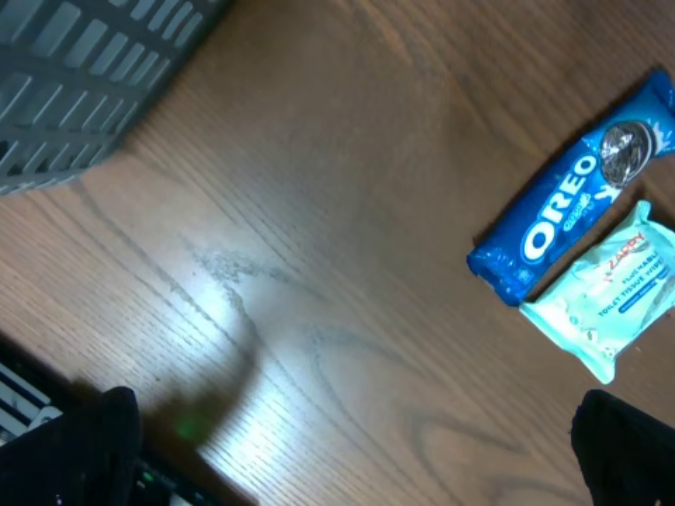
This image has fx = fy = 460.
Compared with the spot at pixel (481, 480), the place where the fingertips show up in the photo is higher.
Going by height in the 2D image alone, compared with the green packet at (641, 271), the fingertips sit lower.
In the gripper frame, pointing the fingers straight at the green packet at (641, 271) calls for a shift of 0.205 m right and 0.081 m down.
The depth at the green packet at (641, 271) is 0.322 m.
